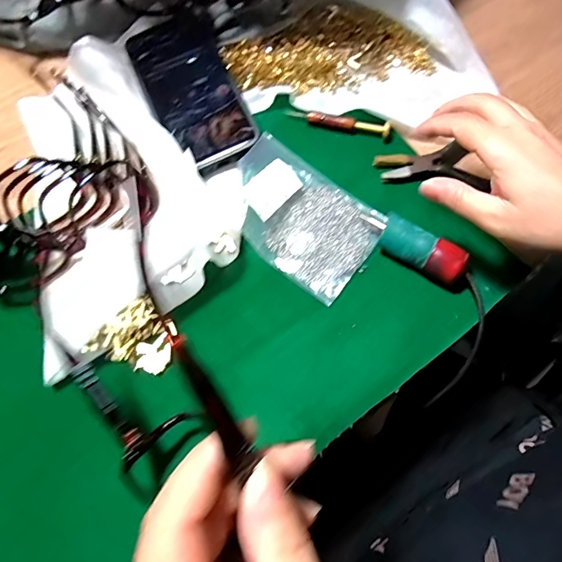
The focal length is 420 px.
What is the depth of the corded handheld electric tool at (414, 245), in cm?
33.1
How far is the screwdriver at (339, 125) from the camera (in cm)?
38.6
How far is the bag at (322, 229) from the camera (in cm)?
34.0
